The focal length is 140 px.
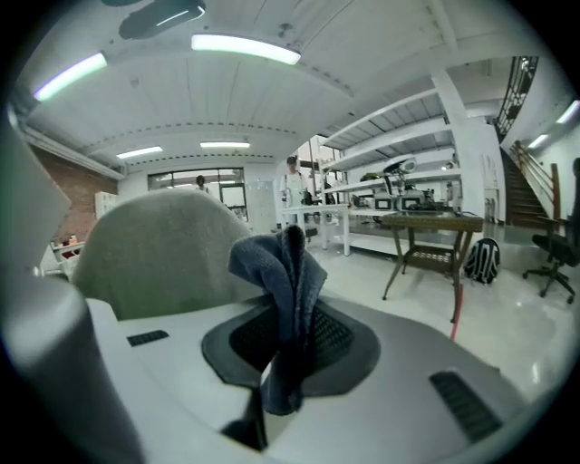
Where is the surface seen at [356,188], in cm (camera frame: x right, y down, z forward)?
(92.4, -61.6, 188.1)

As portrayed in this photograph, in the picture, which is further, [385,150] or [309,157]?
[309,157]

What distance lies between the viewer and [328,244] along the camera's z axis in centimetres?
268.2

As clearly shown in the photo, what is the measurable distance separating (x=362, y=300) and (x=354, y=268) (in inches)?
23.30

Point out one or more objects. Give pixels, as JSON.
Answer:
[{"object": "cloth", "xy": [285, 273]}, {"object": "office chair", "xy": [553, 255]}, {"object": "wicker table", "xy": [435, 236]}, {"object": "black backpack", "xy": [480, 258]}]

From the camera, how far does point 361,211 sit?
176.6 centimetres

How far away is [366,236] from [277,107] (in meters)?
3.06

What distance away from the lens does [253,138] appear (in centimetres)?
337.2

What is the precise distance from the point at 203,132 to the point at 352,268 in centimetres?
386.9

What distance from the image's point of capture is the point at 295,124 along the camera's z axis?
2.96 m

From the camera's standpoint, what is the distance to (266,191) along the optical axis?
480.4 centimetres

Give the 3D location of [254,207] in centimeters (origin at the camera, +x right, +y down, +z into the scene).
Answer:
(-140.5, -79.7, 469.4)

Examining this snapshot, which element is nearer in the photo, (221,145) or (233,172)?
(221,145)

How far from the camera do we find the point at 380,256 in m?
1.72

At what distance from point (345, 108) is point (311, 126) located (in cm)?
105.0

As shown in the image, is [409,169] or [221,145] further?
[221,145]

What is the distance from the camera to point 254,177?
15.613 ft

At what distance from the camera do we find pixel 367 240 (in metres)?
1.95
